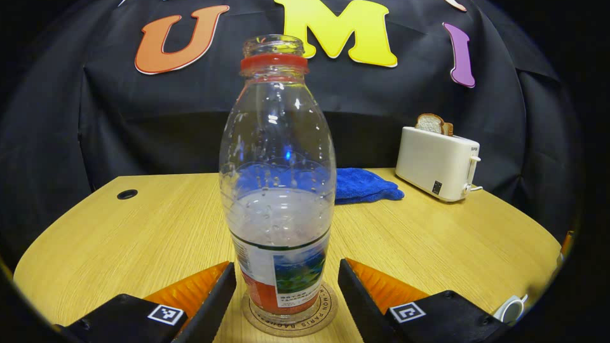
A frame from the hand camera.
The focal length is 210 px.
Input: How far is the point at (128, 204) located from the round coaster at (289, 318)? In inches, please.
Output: Just about 15.6 inches.
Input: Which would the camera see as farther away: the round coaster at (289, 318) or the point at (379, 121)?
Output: The point at (379, 121) is the farther one.
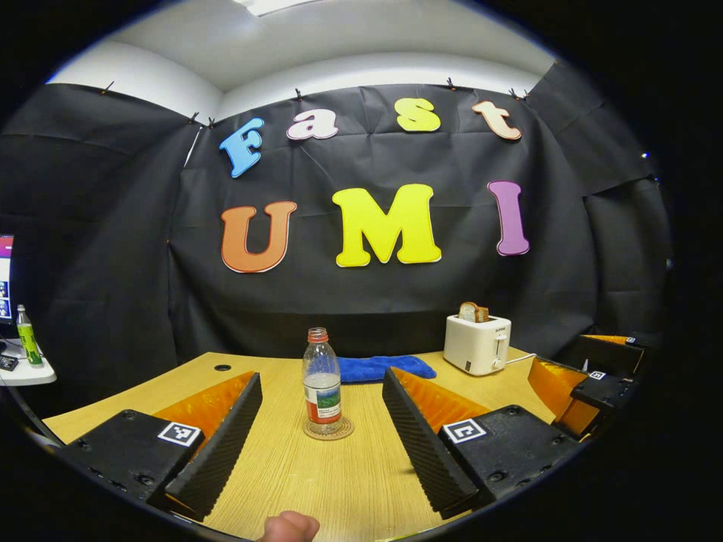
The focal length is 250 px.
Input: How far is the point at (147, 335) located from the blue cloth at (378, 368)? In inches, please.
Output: Just about 31.9 inches.
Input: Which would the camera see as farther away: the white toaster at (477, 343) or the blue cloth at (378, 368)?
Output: The blue cloth is the farther one.
